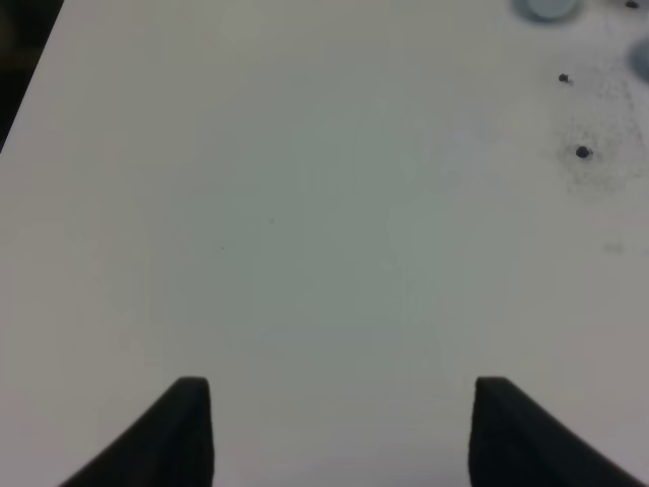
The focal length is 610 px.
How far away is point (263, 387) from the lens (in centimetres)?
35.7

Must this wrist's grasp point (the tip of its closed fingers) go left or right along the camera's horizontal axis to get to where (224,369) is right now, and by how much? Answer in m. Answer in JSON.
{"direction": "left", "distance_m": 0.066}

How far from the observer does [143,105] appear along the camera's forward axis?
1.608ft

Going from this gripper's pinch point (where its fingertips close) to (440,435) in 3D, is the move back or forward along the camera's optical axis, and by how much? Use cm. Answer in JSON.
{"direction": "forward", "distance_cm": 21.3}

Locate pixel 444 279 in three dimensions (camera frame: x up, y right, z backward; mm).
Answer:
(-20, 73, -390)

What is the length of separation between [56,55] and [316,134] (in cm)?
24.5

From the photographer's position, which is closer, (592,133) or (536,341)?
(536,341)

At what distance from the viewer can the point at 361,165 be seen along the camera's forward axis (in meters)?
0.445

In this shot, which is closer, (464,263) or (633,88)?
(464,263)

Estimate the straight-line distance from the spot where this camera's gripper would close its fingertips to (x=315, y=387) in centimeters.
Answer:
23.7

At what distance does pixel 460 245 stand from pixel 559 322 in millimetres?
77

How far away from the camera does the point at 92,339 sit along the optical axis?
1.243 ft

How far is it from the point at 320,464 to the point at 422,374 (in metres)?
0.076

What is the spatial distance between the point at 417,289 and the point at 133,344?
0.583ft

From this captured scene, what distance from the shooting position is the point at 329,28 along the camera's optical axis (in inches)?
20.85

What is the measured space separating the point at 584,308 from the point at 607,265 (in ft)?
0.121

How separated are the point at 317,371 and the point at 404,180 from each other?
0.506ft

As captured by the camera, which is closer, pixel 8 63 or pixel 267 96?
pixel 267 96

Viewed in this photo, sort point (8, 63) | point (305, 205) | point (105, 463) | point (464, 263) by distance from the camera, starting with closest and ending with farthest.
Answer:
point (105, 463), point (464, 263), point (305, 205), point (8, 63)

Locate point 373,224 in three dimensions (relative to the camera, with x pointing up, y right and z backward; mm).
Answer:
(15, 29, -416)

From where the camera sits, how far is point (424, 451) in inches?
13.09

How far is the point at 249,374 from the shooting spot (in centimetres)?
36.1

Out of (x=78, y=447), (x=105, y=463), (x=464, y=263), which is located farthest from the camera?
(x=464, y=263)

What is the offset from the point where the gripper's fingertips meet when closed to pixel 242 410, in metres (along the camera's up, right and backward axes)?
(-0.062, -0.053, -0.226)

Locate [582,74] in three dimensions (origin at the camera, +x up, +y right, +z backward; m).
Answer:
(0.135, 0.197, -0.484)

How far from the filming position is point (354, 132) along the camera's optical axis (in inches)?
18.22

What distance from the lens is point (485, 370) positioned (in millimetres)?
356
